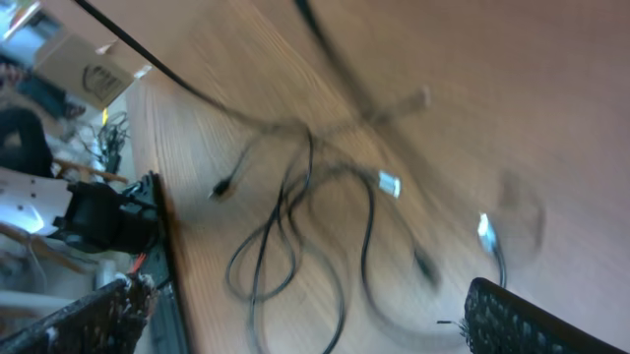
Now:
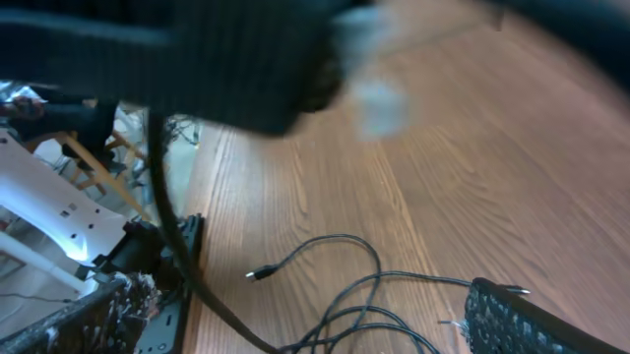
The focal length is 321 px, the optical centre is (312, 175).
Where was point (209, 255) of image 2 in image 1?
[173, 198]
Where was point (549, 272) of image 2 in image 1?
[443, 70]
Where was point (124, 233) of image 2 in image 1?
[71, 193]
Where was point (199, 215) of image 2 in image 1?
[151, 173]
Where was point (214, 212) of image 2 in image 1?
[164, 165]
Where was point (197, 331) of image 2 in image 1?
[187, 254]
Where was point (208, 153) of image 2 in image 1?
[140, 124]
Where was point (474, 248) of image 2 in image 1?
[382, 81]
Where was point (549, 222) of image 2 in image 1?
[436, 31]
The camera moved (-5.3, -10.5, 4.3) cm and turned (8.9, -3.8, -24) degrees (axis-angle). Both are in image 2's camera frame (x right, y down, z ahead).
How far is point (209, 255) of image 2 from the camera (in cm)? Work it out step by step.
Same point in image 1: (173, 198)
Lens distortion: small
Without the rotation = (173, 198) rotated by (-8.9, 3.8, 24) degrees = (188, 192)
Disparity in y = 192 - 255 = -63 px
Pixels from centre = 192 - 175 = 17 px
Depth = (focal length * move down - pixels from centre * move ahead) / disparity = (321 * (-10.5) - 17 * 4.3) / (-63) = (-3370.5 - 73.1) / (-63) = -3443.6 / (-63) = 54.7 cm
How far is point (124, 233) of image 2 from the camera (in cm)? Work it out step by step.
Same point in image 1: (71, 193)
Lens distortion: small
Without the rotation = (71, 193) rotated by (-8.9, 3.8, 24) degrees = (106, 149)
Disparity in y = 149 - 233 = -84 px
Pixels from centre = 149 - 175 = -26 px
Depth = (focal length * move down - pixels from centre * move ahead) / disparity = (321 * (-10.5) - (-26) * 4.3) / (-84) = (-3370.5 - (-111.8)) / (-84) = -3258.7 / (-84) = 38.8 cm
